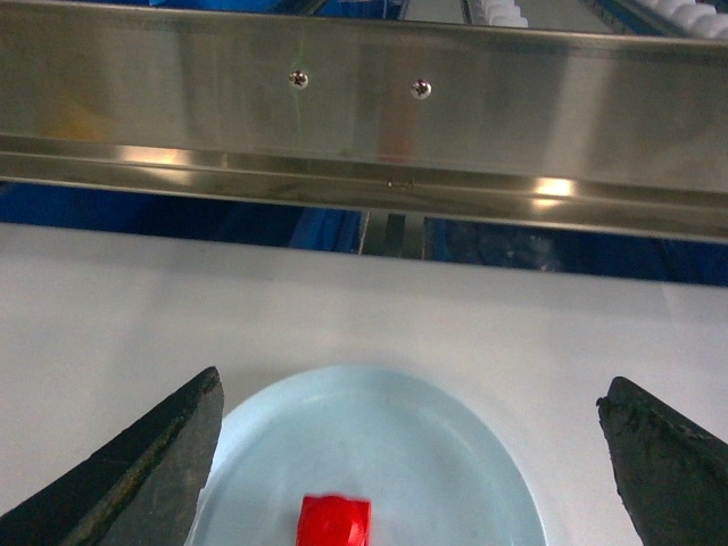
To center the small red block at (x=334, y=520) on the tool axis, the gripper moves 27 mm left and 118 mm down.
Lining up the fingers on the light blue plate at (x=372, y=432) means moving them 11 mm left and 124 mm down.
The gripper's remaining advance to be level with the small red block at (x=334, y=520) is 41 mm.
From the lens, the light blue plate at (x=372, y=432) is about 246 mm away.
